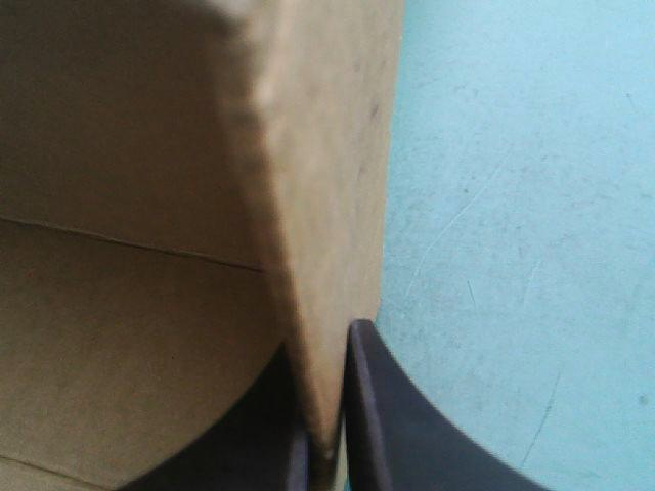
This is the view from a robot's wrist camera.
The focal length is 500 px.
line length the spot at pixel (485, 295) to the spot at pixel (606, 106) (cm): 14.2
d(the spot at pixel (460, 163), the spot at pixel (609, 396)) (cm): 12.8
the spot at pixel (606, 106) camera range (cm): 28.8
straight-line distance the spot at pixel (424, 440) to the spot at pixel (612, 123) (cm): 26.9
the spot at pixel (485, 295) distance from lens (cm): 23.1
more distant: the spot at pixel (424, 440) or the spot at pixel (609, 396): spot at pixel (609, 396)
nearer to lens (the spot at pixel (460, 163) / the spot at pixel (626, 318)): spot at pixel (626, 318)
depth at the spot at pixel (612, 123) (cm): 28.2
